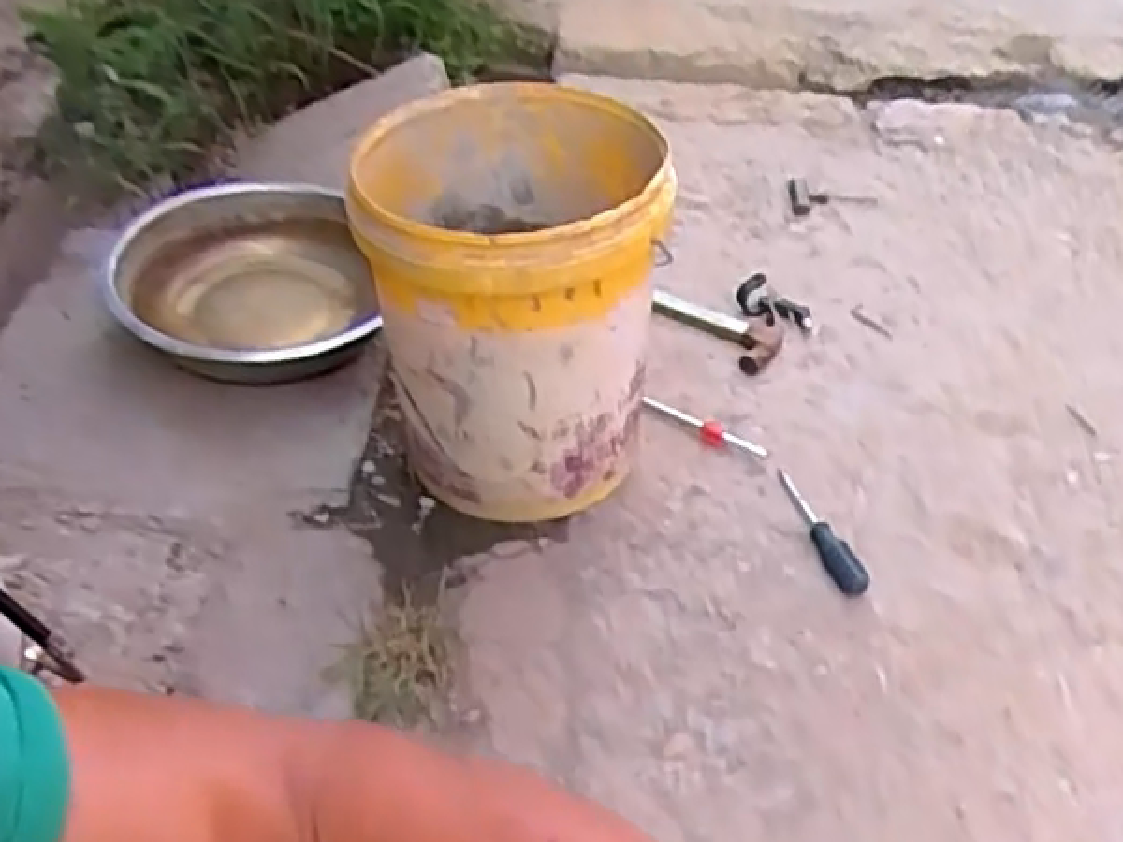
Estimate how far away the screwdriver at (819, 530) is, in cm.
117.6
